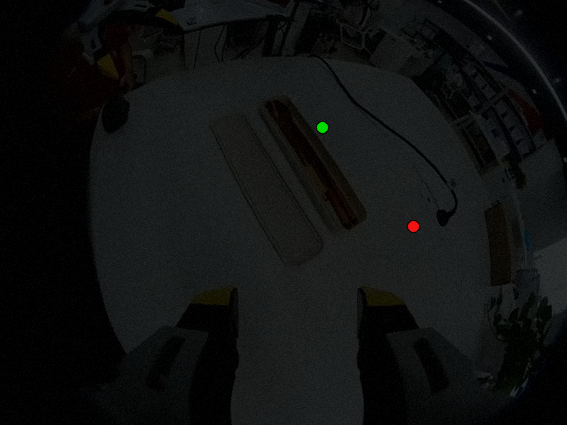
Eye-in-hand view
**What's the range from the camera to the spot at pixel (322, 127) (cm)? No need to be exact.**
30 centimetres.

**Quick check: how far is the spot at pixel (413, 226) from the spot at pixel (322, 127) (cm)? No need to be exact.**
24 centimetres.

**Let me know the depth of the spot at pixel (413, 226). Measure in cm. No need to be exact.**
28 centimetres.

